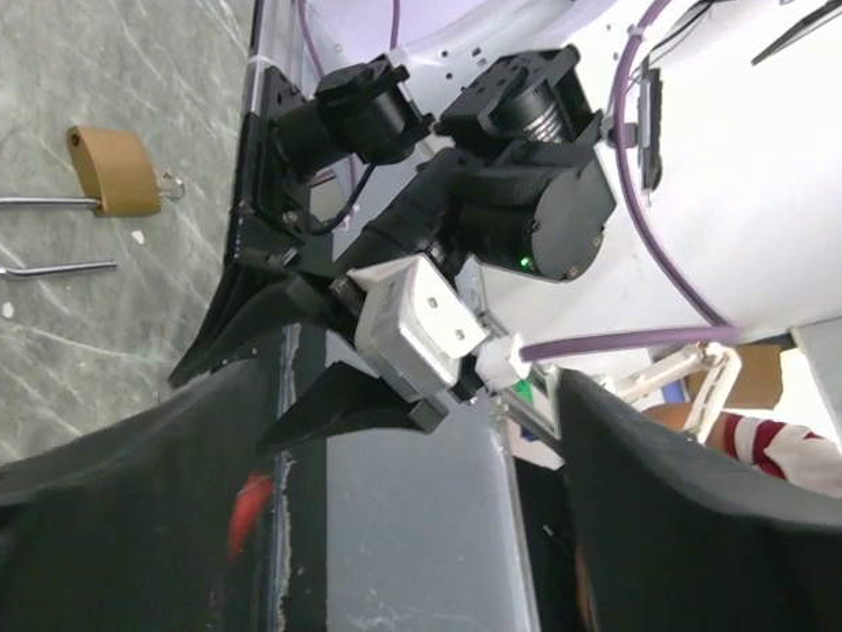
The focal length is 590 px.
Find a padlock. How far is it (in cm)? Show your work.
Location: (109, 157)
Opposite edges: (98, 128), (132, 216)
Apparent size = √((132 − 98)² + (216 − 128)²) = 94 px
True size ≈ 5.8 cm
Depth = focal length × true size ÷ apparent size = 590 × 5.8 ÷ 94 = 36.4 cm
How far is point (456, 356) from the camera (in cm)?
24.2
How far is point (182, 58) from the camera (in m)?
0.50
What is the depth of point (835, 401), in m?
2.24
